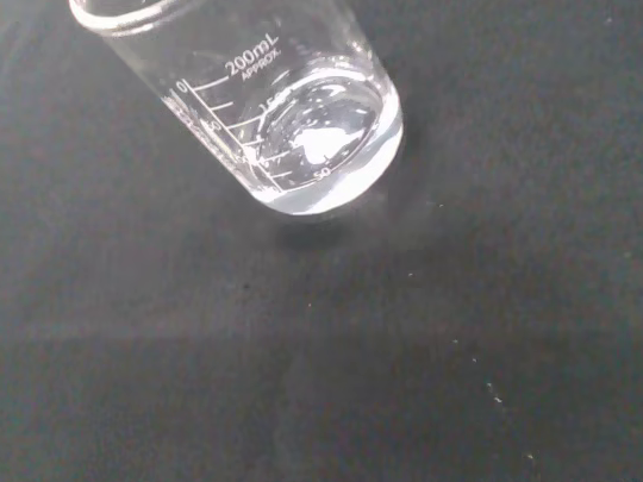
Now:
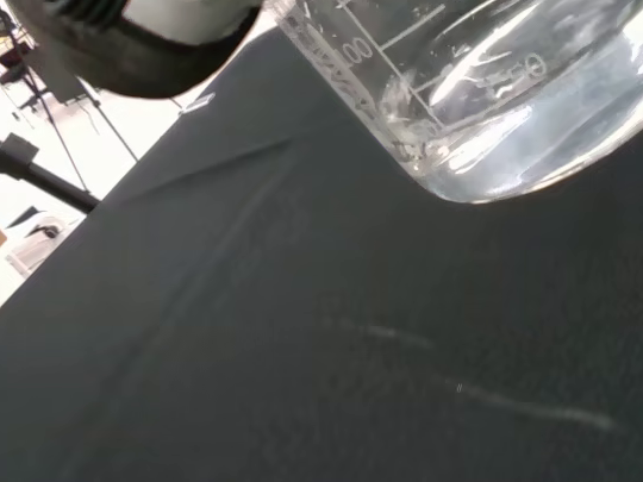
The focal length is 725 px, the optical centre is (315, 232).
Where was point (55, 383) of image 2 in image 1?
out of view
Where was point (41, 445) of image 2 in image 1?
out of view
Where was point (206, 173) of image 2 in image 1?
out of view
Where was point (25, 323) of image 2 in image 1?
out of view
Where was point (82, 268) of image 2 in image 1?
out of view
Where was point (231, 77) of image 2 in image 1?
out of view
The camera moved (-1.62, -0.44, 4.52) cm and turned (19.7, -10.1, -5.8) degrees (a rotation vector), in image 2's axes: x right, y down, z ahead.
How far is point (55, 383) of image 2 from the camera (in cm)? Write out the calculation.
Same point in image 1: out of view, so can't triangulate
Estimated depth ≈ 42.2 cm
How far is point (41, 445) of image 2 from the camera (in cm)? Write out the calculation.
Same point in image 1: out of view, so can't triangulate
Estimated depth ≈ 37.4 cm
